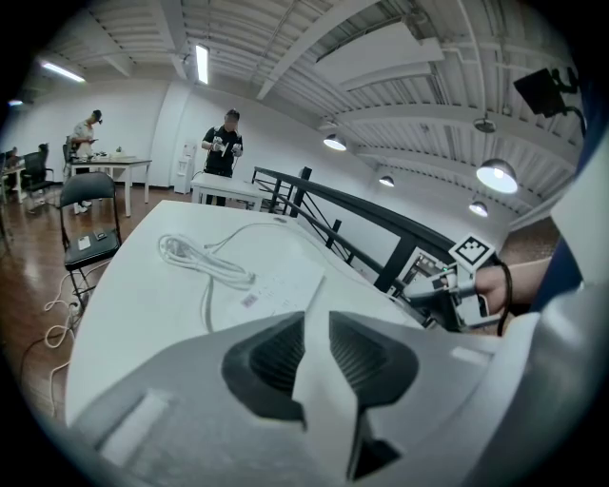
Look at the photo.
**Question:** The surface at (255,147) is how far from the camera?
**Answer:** roughly 2.93 m

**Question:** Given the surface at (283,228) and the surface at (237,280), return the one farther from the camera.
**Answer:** the surface at (283,228)

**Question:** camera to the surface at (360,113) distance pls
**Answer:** roughly 2.21 m

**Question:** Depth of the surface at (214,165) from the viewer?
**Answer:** roughly 1.48 m

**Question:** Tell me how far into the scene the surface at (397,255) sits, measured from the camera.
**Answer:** roughly 0.49 m

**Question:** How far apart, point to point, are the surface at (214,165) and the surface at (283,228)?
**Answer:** roughly 1.66 m

